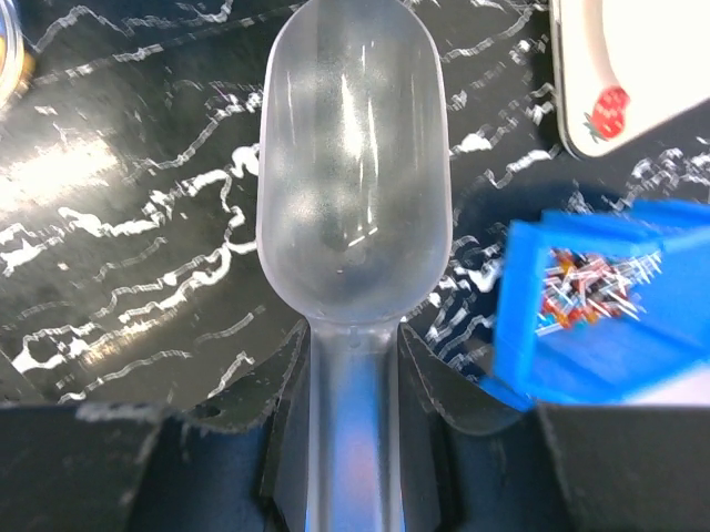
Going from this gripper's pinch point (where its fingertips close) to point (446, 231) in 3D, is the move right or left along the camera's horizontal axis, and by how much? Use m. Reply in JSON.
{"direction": "right", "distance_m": 0.027}

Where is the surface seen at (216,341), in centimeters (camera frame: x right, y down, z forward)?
(-10.3, 5.1, 31.3)

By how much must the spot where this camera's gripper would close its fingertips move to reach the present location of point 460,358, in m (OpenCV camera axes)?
(0.103, 0.068, 0.284)

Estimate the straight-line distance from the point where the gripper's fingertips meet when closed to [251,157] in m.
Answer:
0.175

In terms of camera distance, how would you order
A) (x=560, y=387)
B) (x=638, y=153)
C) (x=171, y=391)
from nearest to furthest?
(x=171, y=391)
(x=560, y=387)
(x=638, y=153)

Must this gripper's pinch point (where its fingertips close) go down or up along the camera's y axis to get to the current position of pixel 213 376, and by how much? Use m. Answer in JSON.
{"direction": "down", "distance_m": 0.059}

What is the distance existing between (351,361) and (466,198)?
0.280m

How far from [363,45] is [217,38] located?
0.170m

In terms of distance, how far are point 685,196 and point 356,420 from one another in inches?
22.53

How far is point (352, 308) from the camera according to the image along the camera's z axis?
4.71 inches

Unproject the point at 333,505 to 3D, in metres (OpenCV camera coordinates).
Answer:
(-0.007, 0.064, 0.118)

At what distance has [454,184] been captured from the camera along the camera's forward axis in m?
0.359

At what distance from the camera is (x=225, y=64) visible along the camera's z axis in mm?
257

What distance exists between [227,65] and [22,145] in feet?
0.389

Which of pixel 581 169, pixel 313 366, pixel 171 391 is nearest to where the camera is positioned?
pixel 313 366

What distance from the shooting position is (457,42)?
318mm

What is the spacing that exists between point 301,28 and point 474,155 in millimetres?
264

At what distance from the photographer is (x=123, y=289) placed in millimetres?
274

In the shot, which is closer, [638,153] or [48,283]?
[48,283]

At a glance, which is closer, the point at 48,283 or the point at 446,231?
the point at 446,231

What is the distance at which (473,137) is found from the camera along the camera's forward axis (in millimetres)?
352

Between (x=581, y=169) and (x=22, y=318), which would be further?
(x=581, y=169)

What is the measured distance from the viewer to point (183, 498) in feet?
0.140

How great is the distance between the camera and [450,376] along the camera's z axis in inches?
3.67

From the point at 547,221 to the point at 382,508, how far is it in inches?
13.78

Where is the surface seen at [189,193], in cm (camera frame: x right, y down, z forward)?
(-10.7, -4.9, 27.2)

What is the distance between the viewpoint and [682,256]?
1.493ft
